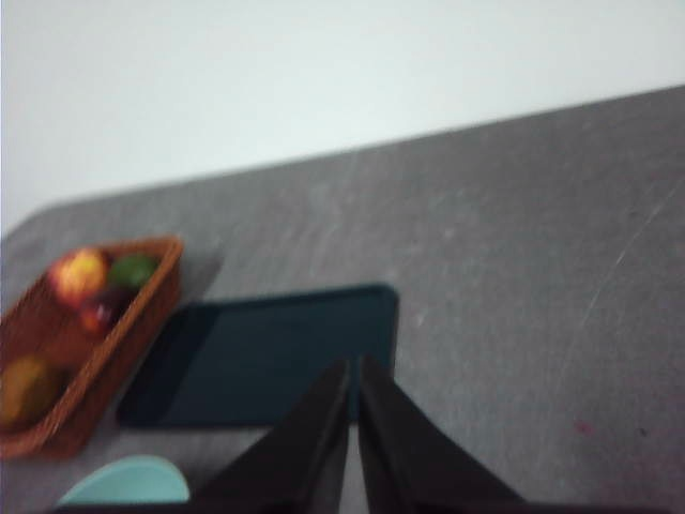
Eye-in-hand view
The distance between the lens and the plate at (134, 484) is 360 millimeters.
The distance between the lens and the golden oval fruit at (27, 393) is 450 millimeters.
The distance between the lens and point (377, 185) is 684 millimeters.
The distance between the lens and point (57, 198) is 958 millimeters.
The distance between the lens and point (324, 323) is 487 millimeters.
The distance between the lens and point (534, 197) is 563 millimeters.
